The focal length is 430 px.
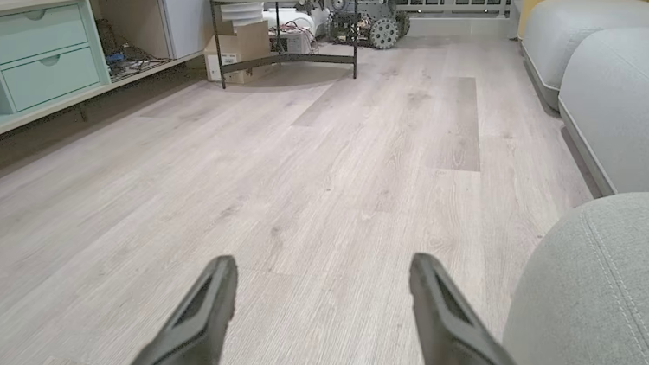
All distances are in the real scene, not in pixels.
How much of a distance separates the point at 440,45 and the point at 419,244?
2.700 m

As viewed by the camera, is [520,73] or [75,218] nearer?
[75,218]

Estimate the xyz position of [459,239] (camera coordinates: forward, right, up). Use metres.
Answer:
(1.030, 0.322, -0.136)

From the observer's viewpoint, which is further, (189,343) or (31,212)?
(31,212)

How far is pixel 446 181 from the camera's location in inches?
51.55

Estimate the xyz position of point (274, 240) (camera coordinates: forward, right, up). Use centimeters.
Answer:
(105.5, -12.1, -14.3)

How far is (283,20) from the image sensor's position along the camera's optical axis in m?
3.095

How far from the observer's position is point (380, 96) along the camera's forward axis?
7.107ft

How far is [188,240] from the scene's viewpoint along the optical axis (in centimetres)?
106.2

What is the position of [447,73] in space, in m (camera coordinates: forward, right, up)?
(2.558, 0.720, 0.635)

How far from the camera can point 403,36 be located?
362.2cm

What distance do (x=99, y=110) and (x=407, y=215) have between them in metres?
1.771

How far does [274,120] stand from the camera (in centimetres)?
189.2

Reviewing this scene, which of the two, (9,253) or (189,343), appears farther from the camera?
(9,253)

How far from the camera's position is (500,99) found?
2.029m

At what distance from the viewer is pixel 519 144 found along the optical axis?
1.547 meters

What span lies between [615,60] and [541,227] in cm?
52.8

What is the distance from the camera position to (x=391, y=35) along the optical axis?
333.3 centimetres

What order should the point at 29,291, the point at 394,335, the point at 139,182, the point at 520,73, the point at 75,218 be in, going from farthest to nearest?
the point at 520,73
the point at 139,182
the point at 75,218
the point at 29,291
the point at 394,335

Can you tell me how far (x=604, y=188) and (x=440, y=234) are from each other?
16.60 inches

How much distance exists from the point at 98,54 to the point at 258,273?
53.30 inches

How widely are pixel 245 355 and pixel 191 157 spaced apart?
96.9 cm

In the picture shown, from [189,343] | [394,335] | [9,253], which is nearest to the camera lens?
[189,343]
